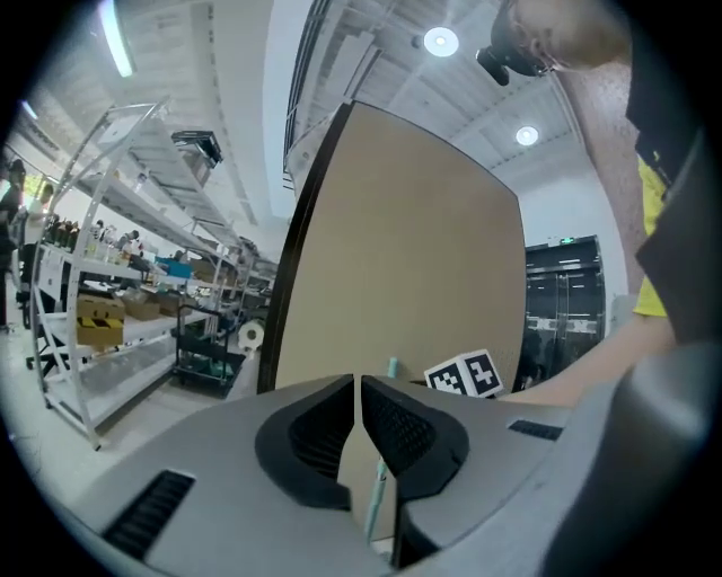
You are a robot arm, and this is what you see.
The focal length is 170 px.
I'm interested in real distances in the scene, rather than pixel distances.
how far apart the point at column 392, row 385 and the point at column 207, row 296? roughly 114.7 inches
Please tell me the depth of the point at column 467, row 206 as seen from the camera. roughly 19.5 inches
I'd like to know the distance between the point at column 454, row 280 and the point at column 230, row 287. roughly 133.9 inches
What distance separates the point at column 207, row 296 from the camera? roughly 76.9 inches
